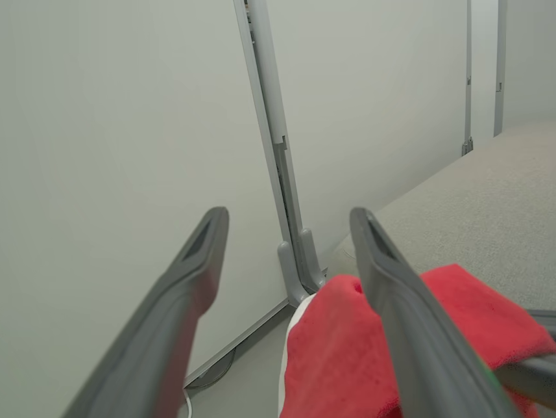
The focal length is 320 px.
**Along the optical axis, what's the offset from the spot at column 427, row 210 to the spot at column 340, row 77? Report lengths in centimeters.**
24.4 cm

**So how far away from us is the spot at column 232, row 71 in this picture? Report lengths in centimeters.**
63.2 cm

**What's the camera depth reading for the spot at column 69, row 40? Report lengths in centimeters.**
46.1 cm

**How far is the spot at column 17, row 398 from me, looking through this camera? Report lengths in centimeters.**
51.4 cm

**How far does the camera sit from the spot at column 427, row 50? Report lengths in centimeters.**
104.4 cm

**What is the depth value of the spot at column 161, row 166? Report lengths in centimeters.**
58.5 cm

